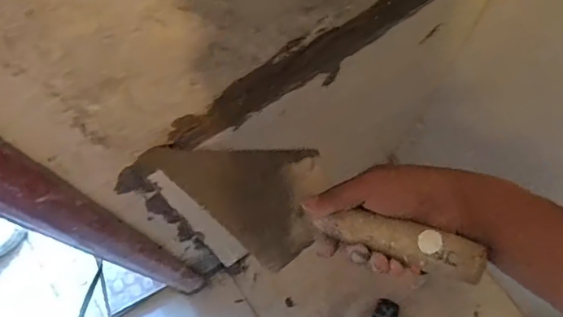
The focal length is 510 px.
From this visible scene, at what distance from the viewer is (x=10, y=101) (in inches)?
15.18

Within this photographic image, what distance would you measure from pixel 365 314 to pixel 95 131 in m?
1.06

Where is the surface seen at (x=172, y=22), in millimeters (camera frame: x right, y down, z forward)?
(-89, -112, 421)

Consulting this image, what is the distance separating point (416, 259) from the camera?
40.6 centimetres

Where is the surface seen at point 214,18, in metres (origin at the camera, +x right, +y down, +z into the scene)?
(-0.059, -0.123, 0.451)

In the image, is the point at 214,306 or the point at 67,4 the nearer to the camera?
the point at 67,4

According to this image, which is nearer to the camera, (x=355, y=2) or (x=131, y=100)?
(x=131, y=100)

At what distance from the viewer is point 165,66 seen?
1.545 feet

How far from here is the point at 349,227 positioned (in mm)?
440

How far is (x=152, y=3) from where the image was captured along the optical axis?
379mm

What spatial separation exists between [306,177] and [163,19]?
0.700ft

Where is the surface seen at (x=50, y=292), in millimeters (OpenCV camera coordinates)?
(-615, 355, 1366)

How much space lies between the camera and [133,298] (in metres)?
1.37

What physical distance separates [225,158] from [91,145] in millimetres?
133

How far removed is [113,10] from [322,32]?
0.31 metres

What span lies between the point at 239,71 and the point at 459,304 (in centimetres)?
108.0

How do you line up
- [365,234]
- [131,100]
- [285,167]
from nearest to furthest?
[365,234] < [131,100] < [285,167]

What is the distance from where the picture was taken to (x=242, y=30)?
50.1 cm

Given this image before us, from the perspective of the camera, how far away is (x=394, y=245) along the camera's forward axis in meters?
0.41

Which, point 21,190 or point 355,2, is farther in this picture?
point 355,2

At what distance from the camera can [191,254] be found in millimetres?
1084

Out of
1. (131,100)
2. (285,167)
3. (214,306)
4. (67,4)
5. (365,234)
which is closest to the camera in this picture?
(67,4)

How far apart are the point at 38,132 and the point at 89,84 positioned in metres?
0.07
